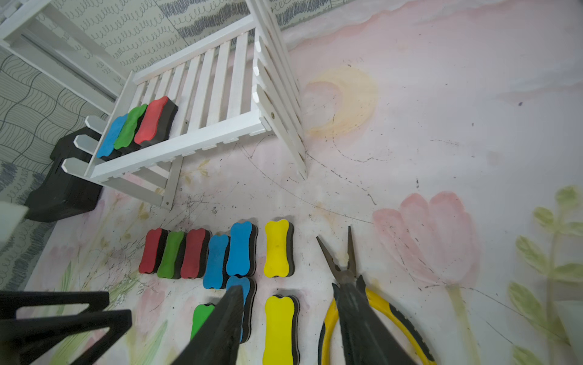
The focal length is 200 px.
Are my finger tips less than 30 in off from the green eraser at (173, 257)?
A: No B: Yes
B: Yes
Compute the distance between the fingertips and the blue eraser at (215, 275).
A: 6.0 in B: 9.5 in C: 2.4 in D: 3.8 in
B: 9.5 in
What is the Euclidean distance from the gripper fingertips to the pliers at (395, 350)?
A: 1.9 in B: 4.0 in C: 8.4 in
A: 1.9 in
